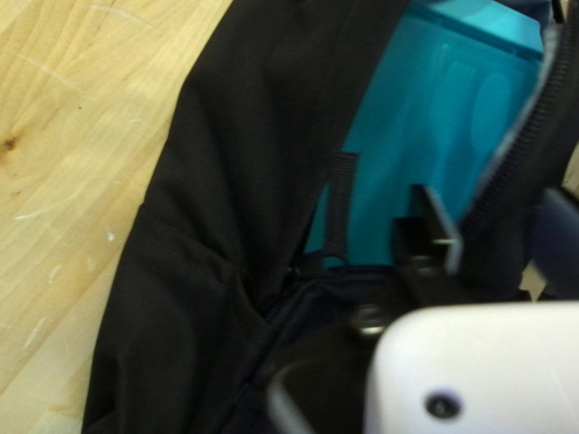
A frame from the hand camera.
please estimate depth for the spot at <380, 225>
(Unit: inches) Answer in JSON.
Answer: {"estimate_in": 10.0}
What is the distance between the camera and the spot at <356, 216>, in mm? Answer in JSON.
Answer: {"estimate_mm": 247}
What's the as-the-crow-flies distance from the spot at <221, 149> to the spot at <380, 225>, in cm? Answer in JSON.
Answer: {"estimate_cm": 10.4}
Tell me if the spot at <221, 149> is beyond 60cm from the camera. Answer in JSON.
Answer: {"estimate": false}
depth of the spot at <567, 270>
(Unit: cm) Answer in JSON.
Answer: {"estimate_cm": 12.7}
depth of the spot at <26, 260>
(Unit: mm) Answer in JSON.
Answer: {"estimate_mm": 251}
